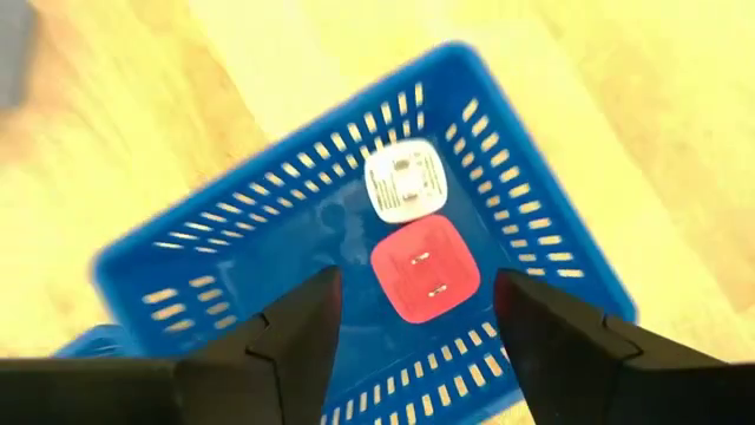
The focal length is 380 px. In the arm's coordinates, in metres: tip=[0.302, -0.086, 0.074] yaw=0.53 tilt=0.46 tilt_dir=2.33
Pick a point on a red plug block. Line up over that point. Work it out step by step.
Red plug block: pixel (426, 268)
Spot straight below the gripper: (416, 270)
Gap right in the picture ~ 0.004 m
Gap up in the picture ~ 0.000 m
Picture right, in the arm's axes = (cos(yaw), sin(yaw)) = (cos(0.53), sin(0.53)) = (0.863, 0.506)
Picture up, in the arm's axes = (-sin(yaw), cos(yaw)) = (-0.506, 0.863)
Move = gap right * picture right + gap up * picture up = 0.004 * (0.863, 0.506) + 0.000 * (-0.506, 0.863) = (0.003, 0.002) m
Goal = tip + move = (0.302, -0.086) + (0.003, 0.002) = (0.305, -0.084) m
Distance to move = sqrt(0.003**2 + 0.002**2) = 0.004 m
Lined up before moving (within 0.02 m)? 0.004 < 0.02, so yes
